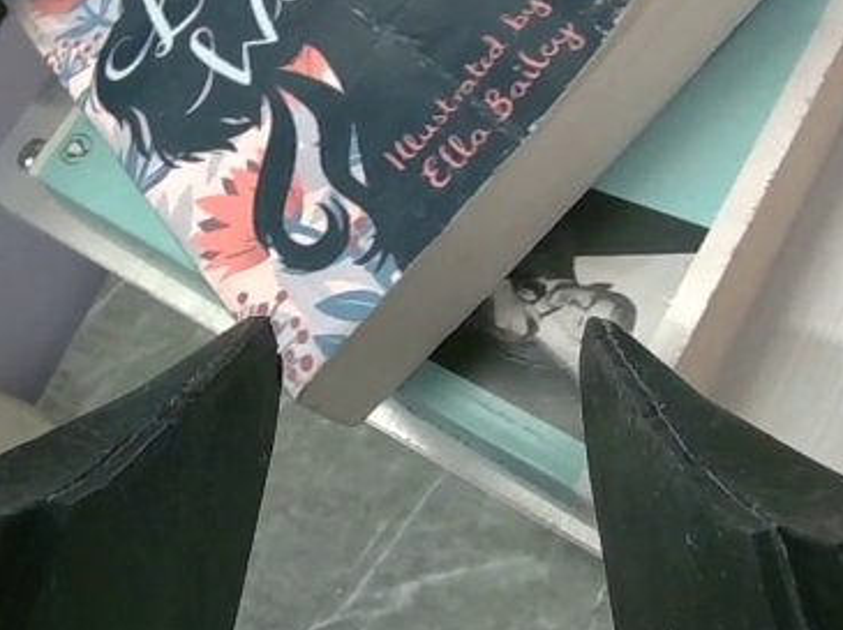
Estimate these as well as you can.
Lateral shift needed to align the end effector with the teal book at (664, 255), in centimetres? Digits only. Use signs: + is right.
4.3
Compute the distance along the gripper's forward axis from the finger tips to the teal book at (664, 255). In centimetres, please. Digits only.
2.2
